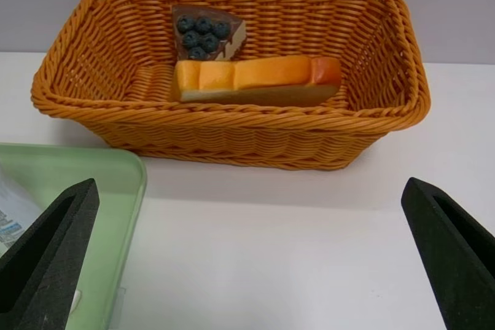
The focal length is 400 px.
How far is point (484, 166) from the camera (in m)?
0.352
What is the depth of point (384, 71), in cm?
33.7
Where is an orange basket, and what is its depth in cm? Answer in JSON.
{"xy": [103, 77], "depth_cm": 38.7}
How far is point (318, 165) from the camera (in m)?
0.348
